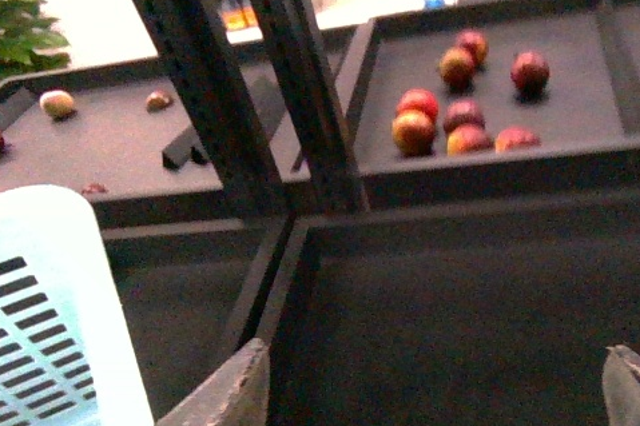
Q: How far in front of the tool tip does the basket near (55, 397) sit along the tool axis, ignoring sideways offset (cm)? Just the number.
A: 19.5
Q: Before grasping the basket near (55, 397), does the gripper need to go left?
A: Yes.
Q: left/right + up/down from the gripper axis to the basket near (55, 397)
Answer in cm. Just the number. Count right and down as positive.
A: (-25.1, 21.5)
